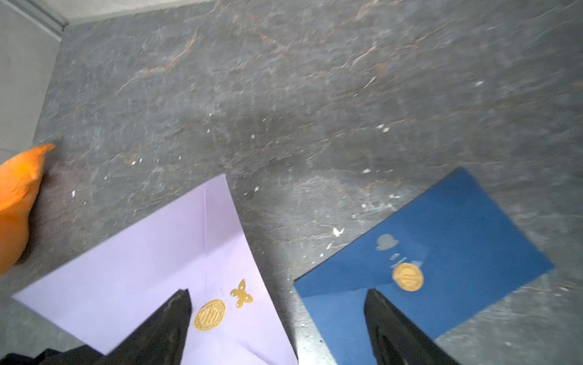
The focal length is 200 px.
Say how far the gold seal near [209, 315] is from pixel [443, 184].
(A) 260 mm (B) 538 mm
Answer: (A) 260 mm
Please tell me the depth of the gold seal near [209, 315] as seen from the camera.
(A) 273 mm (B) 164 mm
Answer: (B) 164 mm
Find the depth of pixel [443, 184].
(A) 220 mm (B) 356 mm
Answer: (A) 220 mm
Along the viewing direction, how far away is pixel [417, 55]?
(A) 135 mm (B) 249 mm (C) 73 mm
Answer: (B) 249 mm
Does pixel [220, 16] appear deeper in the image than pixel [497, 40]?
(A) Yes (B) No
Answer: (A) Yes
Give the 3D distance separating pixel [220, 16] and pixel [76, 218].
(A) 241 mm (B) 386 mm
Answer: (B) 386 mm
